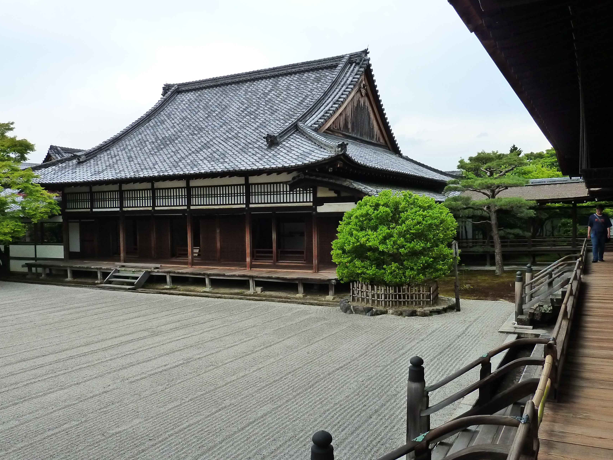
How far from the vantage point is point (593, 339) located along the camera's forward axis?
18.7 feet

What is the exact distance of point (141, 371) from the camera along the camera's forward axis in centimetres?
829

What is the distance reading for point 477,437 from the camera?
426 cm

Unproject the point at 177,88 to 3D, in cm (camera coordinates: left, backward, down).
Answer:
(779, -2721, -858)

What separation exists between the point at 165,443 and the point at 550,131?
8.51 m

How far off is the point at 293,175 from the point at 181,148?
22.7 ft

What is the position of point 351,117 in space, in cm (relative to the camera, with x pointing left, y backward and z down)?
(-222, -2176, -548)

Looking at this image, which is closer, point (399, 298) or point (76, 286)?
point (399, 298)

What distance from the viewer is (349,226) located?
1306cm

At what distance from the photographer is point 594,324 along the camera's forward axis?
21.0 feet

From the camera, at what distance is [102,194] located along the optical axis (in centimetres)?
2158

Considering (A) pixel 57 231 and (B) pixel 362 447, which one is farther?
(A) pixel 57 231

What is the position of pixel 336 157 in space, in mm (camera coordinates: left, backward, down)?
(-968, -14387, -2354)

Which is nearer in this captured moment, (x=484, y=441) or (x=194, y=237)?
(x=484, y=441)

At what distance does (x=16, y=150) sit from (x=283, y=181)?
1456 cm

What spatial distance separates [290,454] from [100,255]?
21.2 metres

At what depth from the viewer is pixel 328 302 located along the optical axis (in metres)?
14.4

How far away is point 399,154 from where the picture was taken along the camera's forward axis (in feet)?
86.9

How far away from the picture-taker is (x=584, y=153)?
6160 mm

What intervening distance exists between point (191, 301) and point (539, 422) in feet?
46.3

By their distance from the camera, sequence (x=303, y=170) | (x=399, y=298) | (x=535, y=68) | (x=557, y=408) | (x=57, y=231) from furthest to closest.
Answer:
(x=57, y=231)
(x=303, y=170)
(x=399, y=298)
(x=535, y=68)
(x=557, y=408)

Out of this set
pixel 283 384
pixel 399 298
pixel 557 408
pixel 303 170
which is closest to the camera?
pixel 557 408

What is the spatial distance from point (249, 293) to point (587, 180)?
12.0m
